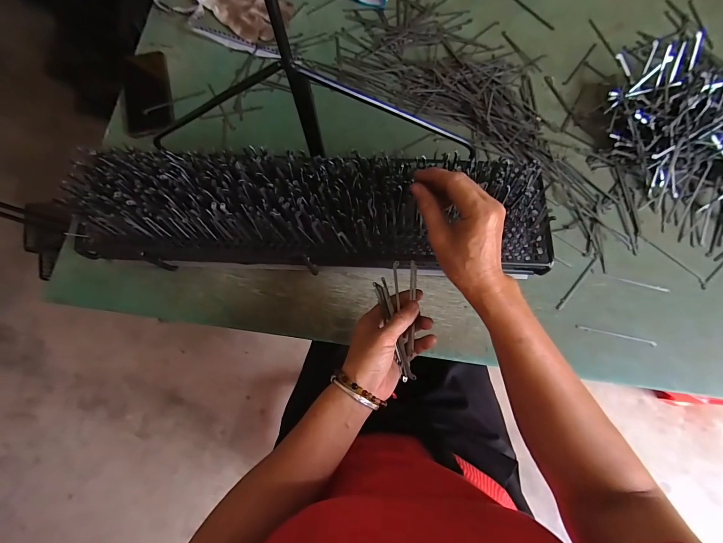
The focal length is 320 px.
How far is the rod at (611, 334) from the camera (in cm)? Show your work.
Edges: (575, 325), (657, 344)
Real size ≈ 12.0 cm
Apparent size = √((657 − 575)² + (344 − 325)²) = 84 px
Distance = focal length × real size / apparent size = 320 × 12.0 / 84 = 45.7 cm
